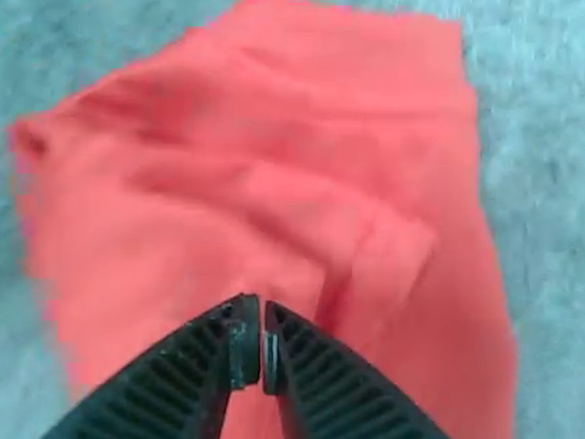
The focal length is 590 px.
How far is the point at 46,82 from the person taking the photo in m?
0.161

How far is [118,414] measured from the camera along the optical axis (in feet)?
0.305

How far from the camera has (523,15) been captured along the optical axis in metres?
0.173

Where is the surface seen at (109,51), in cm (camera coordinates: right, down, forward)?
(-4.9, -4.5, 16.2)

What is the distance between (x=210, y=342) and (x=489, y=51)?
0.120 meters

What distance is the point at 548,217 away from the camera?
18.7cm

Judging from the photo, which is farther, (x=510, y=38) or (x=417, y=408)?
(x=510, y=38)

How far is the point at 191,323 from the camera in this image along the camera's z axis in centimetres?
11.8

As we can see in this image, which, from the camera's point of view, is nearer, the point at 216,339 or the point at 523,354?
the point at 216,339

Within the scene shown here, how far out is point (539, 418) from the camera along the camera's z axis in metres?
0.202

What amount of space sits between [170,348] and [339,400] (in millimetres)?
33

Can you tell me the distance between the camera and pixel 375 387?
10.1cm

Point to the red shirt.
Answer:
[262, 164]

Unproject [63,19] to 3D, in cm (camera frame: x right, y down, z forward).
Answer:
(-6.1, -5.3, 15.9)

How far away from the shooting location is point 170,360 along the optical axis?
0.108m

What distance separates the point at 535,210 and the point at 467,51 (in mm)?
55

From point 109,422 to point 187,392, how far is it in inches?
0.55

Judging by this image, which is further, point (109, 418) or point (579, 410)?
point (579, 410)
